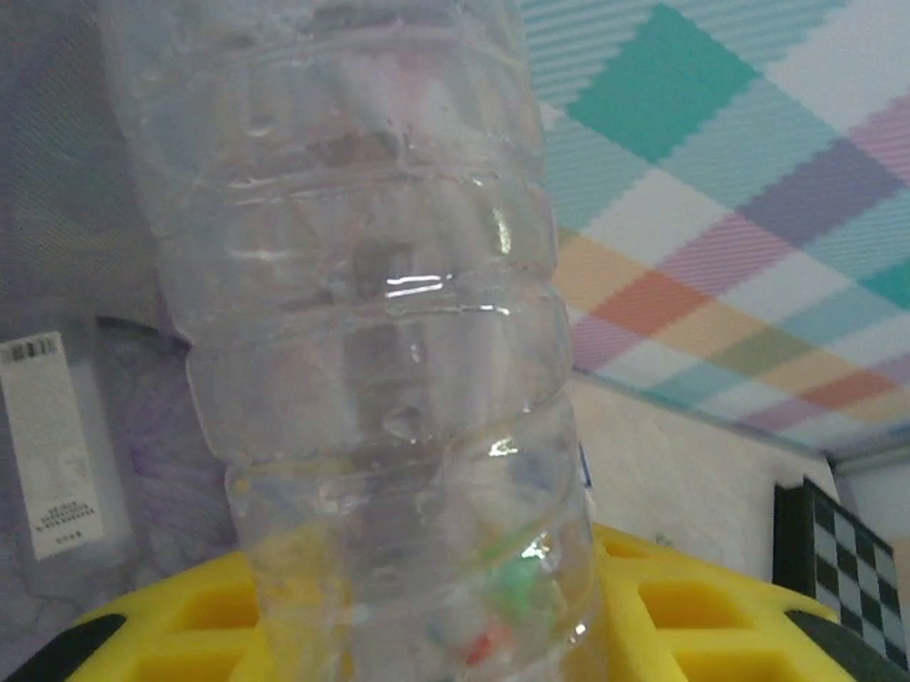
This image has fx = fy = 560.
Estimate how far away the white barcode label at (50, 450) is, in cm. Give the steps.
Real size: about 12.6 cm
Endpoints: (28, 337), (70, 549)
Apparent size = sqrt((70 - 28)^2 + (549 - 337)^2) = 216 px
Depth = focal length * real size / apparent size = 560 * 12.6 / 216 = 32.7 cm
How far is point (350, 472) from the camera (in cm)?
6.6
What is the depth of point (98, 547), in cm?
30.3
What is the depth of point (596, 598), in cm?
6.5
